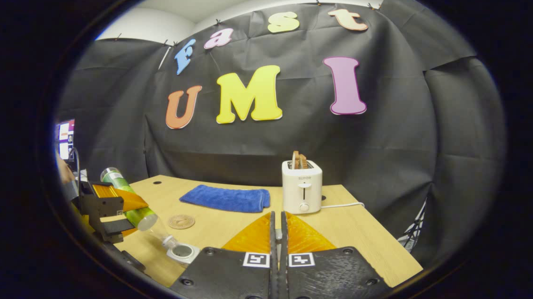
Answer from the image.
Q: Depth reading at the round coaster at (180, 221)? No need to be exact. Tell me briefly.
A: Estimated at 342 mm.
Q: Depth-wise, the white toaster at (302, 180) or the blue cloth at (247, 201): which comes first? Tell me briefly.
A: The white toaster, by the look of it.
Q: Is the breadth of the white toaster at (302, 180) smaller than 200 mm?
A: yep
